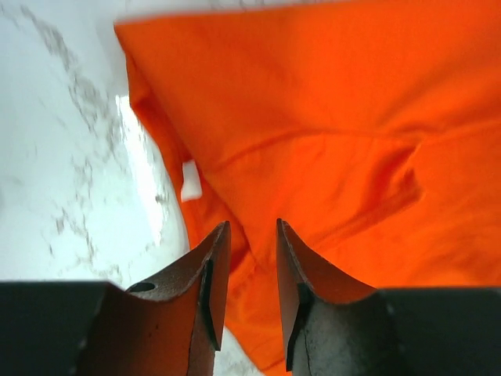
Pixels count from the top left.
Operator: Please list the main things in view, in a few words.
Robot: Cloth, small tag, marbled surface, gripper fingers.
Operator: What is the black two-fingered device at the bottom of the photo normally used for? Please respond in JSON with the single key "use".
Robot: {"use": "gripping and holding objects"}
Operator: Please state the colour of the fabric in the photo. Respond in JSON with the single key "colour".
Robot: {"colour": "orange"}
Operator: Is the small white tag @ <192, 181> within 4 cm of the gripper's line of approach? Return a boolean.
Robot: False
